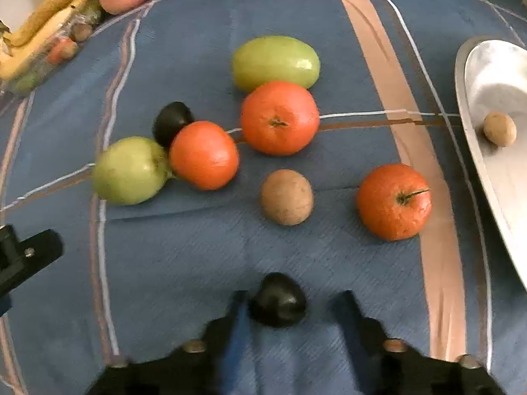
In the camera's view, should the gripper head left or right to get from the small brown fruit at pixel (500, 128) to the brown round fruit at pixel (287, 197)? Left
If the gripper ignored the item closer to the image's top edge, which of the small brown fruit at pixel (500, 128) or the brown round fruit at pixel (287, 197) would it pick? The brown round fruit
